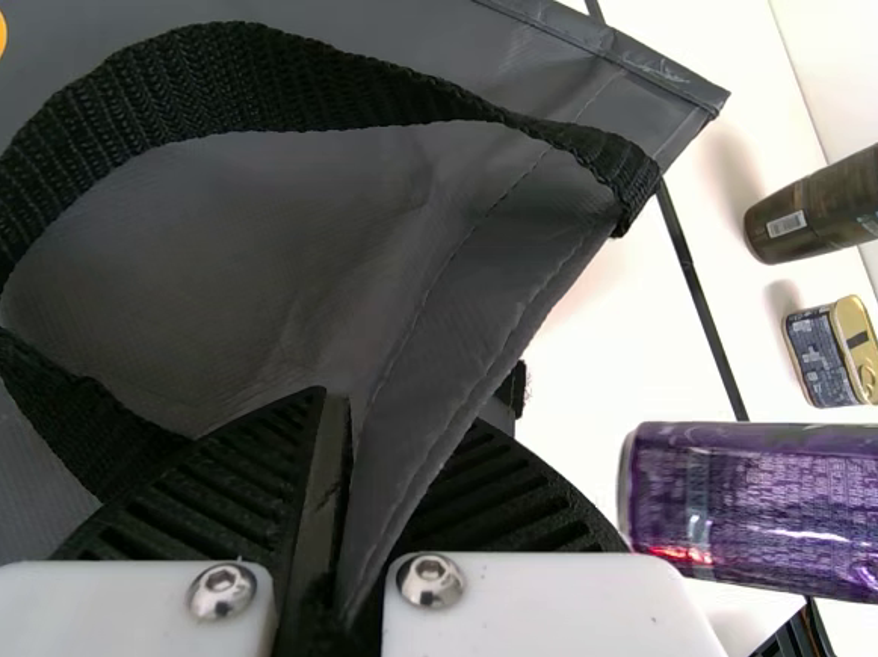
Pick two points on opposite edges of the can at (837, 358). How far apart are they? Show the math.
True size ≈ 9.1 cm
Edges: (821, 307), (853, 404)
Size in pixels = sqrt((853 - 821)^2 + (404 - 307)^2) = 102 px
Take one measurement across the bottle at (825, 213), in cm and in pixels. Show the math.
True size ≈ 6.9 cm
Edges: (808, 176), (841, 247)
Size in pixels = sqrt((841 - 808)^2 + (247 - 176)^2) = 78 px
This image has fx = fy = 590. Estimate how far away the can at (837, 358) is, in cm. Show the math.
Distance from the camera = focal length * true size / size in pixels = 590 * 9.1 / 102 = 52.6 cm
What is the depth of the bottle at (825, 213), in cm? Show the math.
Distance from the camera = focal length * true size / size in pixels = 590 * 6.9 / 78 = 52.2 cm
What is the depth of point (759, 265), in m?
0.555
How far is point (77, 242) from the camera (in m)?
0.219
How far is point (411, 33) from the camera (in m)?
0.280
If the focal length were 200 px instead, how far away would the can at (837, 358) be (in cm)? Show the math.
Distance from the camera = focal length * true size / size in pixels = 200 * 9.1 / 102 = 17.8 cm
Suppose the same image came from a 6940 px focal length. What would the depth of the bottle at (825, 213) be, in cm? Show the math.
Distance from the camera = focal length * true size / size in pixels = 6940 * 6.9 / 78 = 613.9 cm
